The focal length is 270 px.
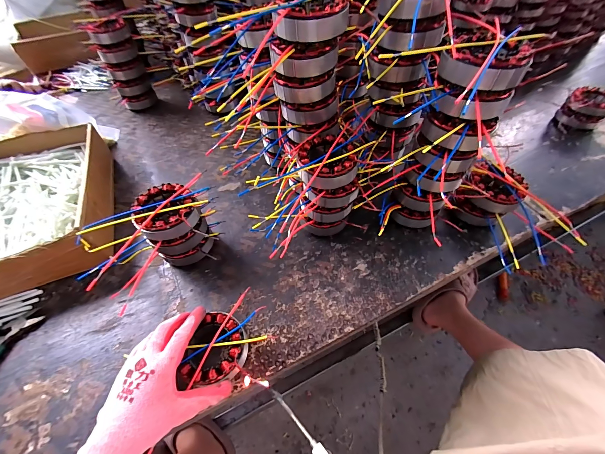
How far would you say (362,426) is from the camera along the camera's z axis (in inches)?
29.21

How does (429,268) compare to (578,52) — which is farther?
(578,52)

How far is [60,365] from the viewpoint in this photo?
0.356 m

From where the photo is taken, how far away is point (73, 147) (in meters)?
0.567

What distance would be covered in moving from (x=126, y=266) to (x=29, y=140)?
351 millimetres

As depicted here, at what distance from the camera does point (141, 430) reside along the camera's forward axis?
0.254 metres

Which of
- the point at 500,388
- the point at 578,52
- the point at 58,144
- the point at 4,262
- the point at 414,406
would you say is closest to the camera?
the point at 4,262

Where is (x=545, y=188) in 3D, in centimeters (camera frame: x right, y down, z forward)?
(46.8, -7.4, 51.1)

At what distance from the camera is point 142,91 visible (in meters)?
0.695

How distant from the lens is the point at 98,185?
478 mm

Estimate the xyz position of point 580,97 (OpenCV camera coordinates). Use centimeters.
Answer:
(65.9, -30.8, 63.0)

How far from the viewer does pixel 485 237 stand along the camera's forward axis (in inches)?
17.62

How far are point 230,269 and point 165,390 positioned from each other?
18.8cm

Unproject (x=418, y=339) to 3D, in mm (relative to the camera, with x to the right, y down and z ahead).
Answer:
(378, 365, 865)

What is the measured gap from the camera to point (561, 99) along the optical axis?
659 mm

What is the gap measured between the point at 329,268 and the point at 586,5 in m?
1.040

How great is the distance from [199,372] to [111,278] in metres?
0.236

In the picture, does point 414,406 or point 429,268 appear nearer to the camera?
point 429,268

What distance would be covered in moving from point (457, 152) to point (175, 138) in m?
0.609

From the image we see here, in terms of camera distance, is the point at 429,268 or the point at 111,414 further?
the point at 429,268

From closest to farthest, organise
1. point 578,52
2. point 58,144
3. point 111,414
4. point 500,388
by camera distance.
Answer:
point 111,414
point 500,388
point 58,144
point 578,52

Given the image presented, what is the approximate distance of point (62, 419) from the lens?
12.63 inches

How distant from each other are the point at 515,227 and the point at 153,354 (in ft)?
1.860
